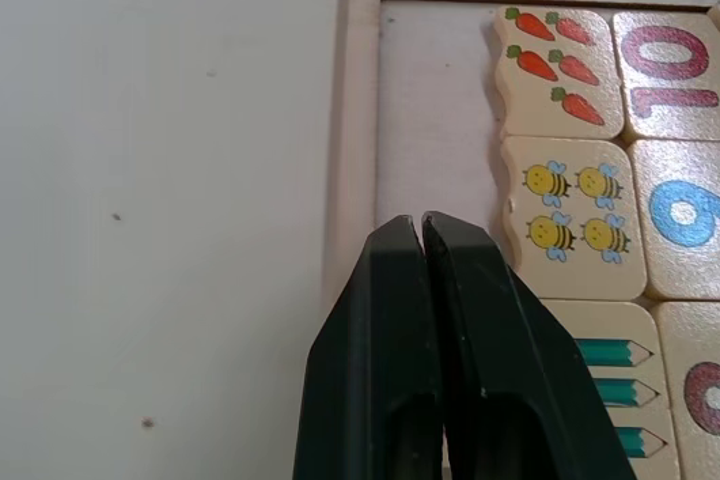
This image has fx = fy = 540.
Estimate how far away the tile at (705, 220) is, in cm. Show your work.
Actual span ≈ 3.5 cm
Opposite edges: (694, 142), (716, 298)
Apparent span = √((716 - 694)² + (298 - 142)²) = 158 px
Distance from the camera = focal length × actual span / apparent span = 540 × 3.5 / 158 = 12.0 cm
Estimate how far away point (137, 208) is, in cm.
11.5
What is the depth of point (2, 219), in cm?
11.3
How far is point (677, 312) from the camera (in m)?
0.106
